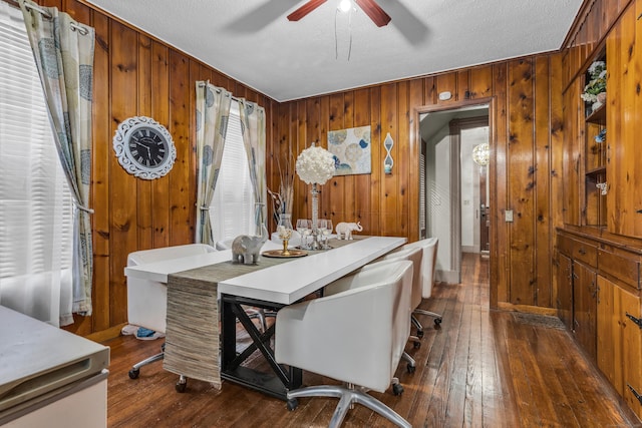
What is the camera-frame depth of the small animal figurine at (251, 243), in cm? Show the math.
Opposite edges: (264, 226), (233, 262)
Physical size across the line of sight ≈ 28.2 cm
Size in the image = √((264 - 233)² + (262 - 226)²) = 48 px
Focal length ≈ 320 px
Depth = focal length × physical size / size in the image = 320 × 28.2 / 48 = 188.0 cm
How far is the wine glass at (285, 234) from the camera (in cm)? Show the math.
Opposite edges: (289, 214), (283, 255)
Physical size across the line of sight ≈ 28.7 cm
Size in the image = √((289 - 283)² + (255 - 214)²) = 41 px
Depth = focal length × physical size / size in the image = 320 × 28.7 / 41 = 224.0 cm
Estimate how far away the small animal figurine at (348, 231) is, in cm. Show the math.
Opposite edges: (335, 229), (363, 229)
Physical size across the line of sight ≈ 27.5 cm
Size in the image = 363 - 335 = 28 px
Depth = focal length × physical size / size in the image = 320 × 27.5 / 28 = 314.3 cm
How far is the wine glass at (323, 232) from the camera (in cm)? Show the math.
Opposite edges: (324, 219), (322, 249)
Physical size across the line of sight ≈ 24.1 cm
Size in the image = √((324 - 322)² + (249 - 219)²) = 30 px
Depth = focal length × physical size / size in the image = 320 × 24.1 / 30 = 257.1 cm
